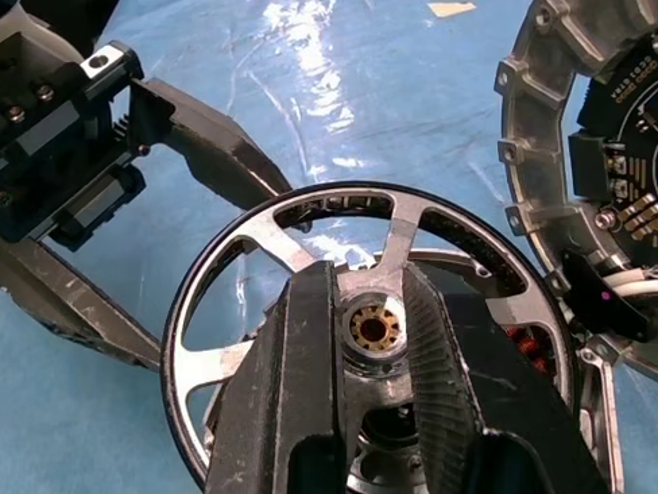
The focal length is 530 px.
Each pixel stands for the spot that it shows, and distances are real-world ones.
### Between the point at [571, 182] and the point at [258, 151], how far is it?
8.1 centimetres

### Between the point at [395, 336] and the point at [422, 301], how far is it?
1.8 centimetres

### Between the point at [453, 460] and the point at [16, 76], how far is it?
14.8 centimetres

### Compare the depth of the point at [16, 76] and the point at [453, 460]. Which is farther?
the point at [16, 76]

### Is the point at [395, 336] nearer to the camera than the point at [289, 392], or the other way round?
the point at [289, 392]

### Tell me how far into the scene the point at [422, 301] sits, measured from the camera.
8.7 centimetres

